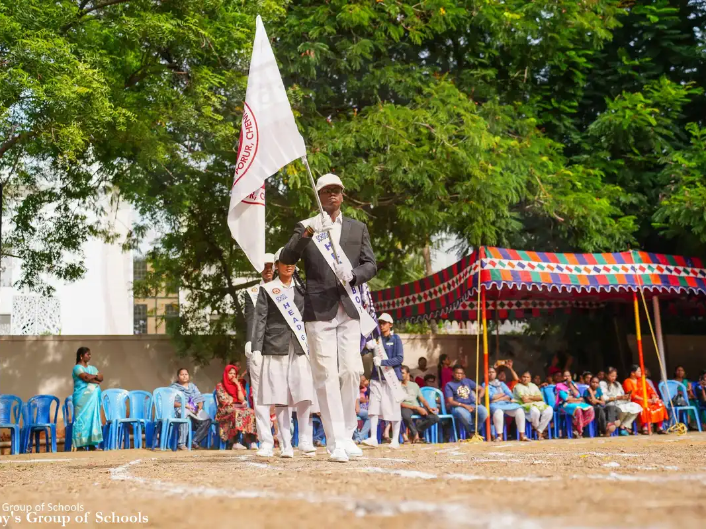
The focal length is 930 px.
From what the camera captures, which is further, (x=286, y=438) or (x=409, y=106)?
(x=409, y=106)

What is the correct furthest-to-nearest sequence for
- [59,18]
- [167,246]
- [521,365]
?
[521,365], [167,246], [59,18]

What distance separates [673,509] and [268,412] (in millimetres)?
6809

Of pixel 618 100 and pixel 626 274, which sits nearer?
pixel 626 274

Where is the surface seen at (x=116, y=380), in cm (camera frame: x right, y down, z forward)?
(-430, 212, 1685)

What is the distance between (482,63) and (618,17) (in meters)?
3.36

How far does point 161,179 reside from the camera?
51.0 feet

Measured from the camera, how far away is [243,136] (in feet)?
24.6

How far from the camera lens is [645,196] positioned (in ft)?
56.3

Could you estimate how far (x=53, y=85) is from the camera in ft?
33.4

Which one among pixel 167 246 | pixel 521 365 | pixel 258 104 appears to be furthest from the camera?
pixel 521 365

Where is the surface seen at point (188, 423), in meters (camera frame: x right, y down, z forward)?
(-2.40, 2.33, 13.53)

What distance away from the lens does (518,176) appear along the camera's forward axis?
1531 cm

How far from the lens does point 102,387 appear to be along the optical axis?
16.8 metres

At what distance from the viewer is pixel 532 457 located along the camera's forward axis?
24.2ft

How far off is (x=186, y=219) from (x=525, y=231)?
21.0 ft

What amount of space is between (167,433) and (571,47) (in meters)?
10.2

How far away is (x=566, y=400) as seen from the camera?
1548 cm

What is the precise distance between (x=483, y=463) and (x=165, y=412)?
25.2ft

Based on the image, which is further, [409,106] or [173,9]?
[409,106]

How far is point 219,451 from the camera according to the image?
451 inches

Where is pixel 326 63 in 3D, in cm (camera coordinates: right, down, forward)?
(-44, -335, 1544)

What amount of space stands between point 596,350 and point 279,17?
1016 cm
